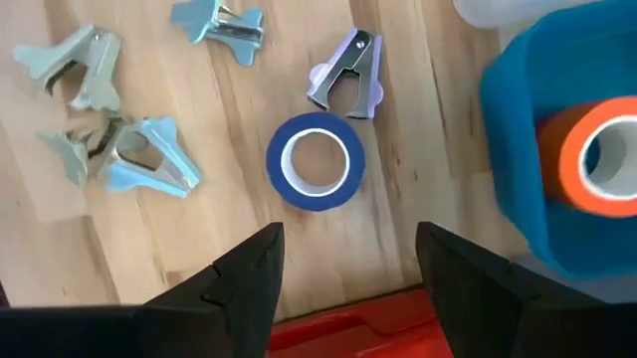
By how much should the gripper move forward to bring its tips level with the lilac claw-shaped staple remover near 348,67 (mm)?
113mm from the fingertips.
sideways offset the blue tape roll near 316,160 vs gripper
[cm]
Maybe 1.7cm left.
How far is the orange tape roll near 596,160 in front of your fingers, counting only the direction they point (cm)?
It's 9.4cm.
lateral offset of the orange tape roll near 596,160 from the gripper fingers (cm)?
15.8cm right, more or less.
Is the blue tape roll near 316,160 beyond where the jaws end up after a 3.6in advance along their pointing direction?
Yes
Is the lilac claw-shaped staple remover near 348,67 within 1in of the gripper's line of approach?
No
